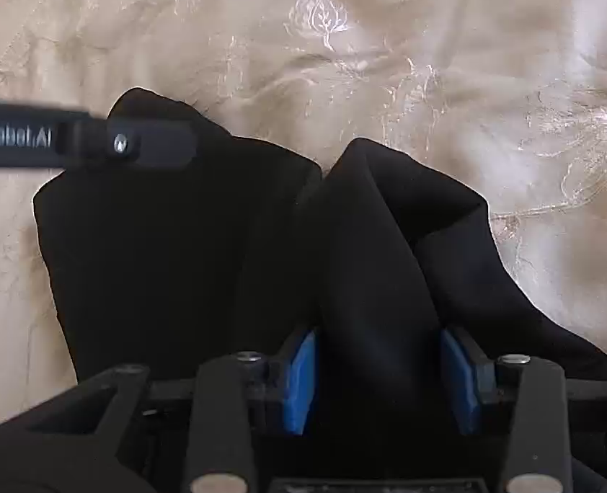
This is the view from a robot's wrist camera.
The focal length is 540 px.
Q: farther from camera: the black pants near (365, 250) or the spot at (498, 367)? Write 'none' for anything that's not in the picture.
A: the black pants near (365, 250)
